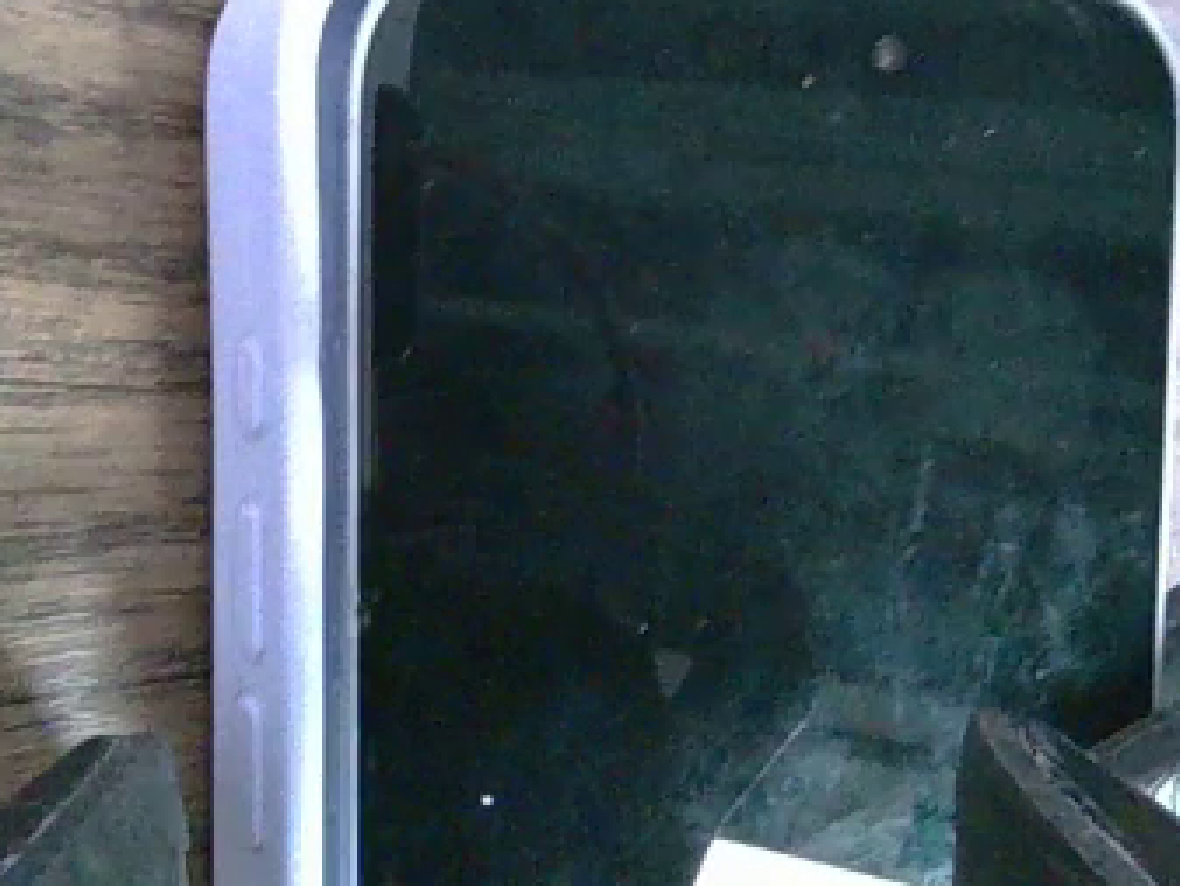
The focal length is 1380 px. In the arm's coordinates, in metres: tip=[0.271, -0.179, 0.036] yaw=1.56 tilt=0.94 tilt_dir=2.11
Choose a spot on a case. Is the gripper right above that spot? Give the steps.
Case: at (271, 516)
Going straight down, the gripper lands at: (485, 788)
Offset right in the picture ≈ -0.012 m
Offset up in the picture ≈ 0.021 m
Picture right, in the arm's axes = (cos(yaw), sin(yaw)) = (cos(1.56), sin(1.56)) = (0.011, 1.000)
Picture up, in the arm's axes = (-sin(yaw), cos(yaw)) = (-1.000, 0.011)
Move = offset right · picture right + offset up · picture up = -0.012 · (0.011, 1.000) + 0.021 · (-1.000, 0.011) = (-0.021, -0.012) m
Goal = tip + move = (0.271, -0.179) + (-0.021, -0.012) = (0.250, -0.191) m
Distance to move = √((-0.021)² + (-0.012)²) = 0.024 m
Lined up (within 0.02 m)? 0.024 ≥ 0.02, so no
